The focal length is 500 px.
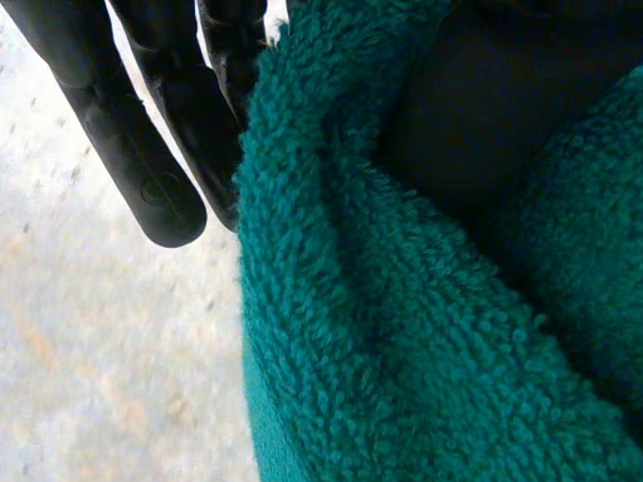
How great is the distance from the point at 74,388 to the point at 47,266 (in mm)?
174

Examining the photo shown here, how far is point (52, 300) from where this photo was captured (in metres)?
0.67

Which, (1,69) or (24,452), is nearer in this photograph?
(24,452)

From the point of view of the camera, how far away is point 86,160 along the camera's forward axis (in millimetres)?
721

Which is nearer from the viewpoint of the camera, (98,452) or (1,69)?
(98,452)

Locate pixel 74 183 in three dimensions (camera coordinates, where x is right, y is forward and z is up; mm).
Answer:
(-364, 711, 85)

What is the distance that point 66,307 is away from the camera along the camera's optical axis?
0.67 metres

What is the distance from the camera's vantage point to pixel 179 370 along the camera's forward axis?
671mm

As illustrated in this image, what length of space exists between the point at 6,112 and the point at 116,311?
349 mm

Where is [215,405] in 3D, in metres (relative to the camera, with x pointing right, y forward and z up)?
(-0.144, 0.666, -0.224)

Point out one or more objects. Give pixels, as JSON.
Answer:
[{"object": "towel", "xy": [402, 374]}]

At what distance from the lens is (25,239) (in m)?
0.68

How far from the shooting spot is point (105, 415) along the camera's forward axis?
645mm

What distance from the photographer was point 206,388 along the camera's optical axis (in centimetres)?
67.0

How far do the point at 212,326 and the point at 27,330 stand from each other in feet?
0.82

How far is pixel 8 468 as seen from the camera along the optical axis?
2.018ft

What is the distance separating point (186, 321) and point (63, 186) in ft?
0.89
